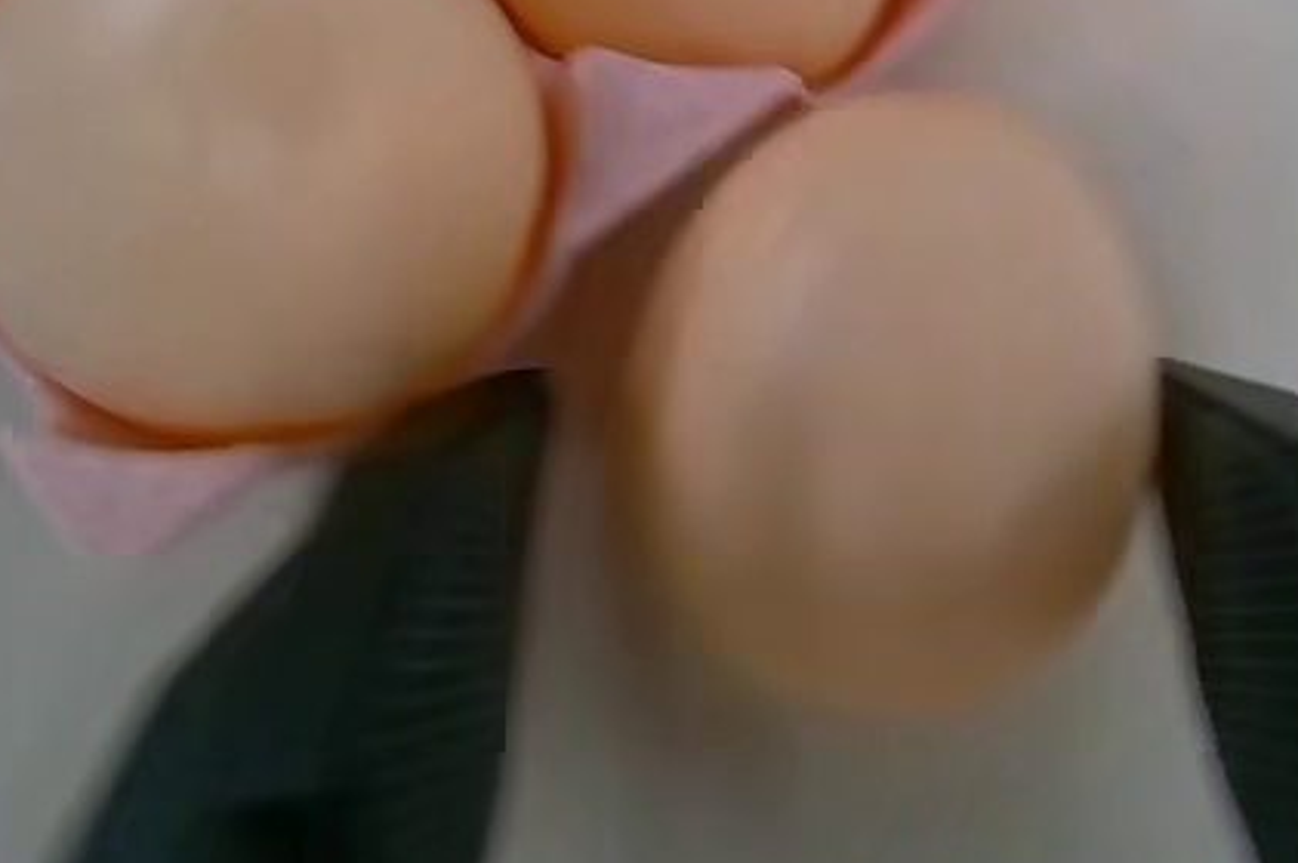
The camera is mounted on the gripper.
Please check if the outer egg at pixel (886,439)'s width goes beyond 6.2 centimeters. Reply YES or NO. NO.
